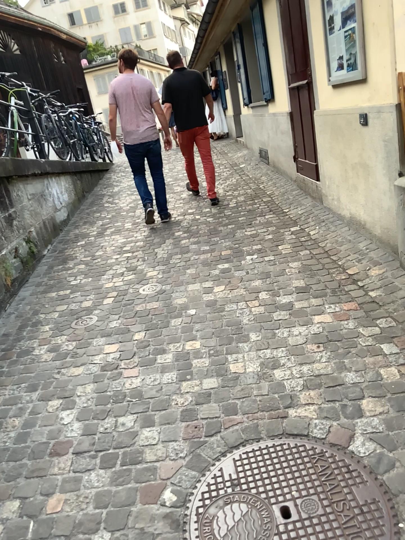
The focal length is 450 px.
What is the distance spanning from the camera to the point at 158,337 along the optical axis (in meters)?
2.84

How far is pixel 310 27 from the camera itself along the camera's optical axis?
157 inches

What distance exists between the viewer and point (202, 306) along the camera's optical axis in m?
3.12

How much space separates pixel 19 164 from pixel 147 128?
1371mm

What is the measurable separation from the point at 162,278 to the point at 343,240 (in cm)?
154

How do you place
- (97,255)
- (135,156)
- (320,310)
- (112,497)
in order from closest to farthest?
(112,497)
(320,310)
(97,255)
(135,156)

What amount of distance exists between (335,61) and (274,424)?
2796mm

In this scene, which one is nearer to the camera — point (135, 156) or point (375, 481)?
point (375, 481)

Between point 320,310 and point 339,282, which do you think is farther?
point 339,282

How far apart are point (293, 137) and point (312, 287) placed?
2.47 m

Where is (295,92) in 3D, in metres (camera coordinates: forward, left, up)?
(4.72, -0.97, 1.85)

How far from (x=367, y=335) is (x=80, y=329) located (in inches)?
73.8

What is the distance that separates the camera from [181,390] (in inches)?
91.3

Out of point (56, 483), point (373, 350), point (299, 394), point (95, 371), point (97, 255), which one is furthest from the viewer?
point (97, 255)

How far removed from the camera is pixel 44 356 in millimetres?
2855

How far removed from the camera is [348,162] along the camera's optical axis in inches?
143

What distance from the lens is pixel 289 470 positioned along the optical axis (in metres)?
1.74

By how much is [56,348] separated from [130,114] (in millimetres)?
2892

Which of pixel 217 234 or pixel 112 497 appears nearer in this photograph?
pixel 112 497

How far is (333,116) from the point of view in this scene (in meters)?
3.75

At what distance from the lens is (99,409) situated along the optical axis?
7.48 feet

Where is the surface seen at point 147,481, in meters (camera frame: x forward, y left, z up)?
(1.81, 0.22, -0.86)

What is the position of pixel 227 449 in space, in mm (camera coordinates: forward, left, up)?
(1896, -104, -765)
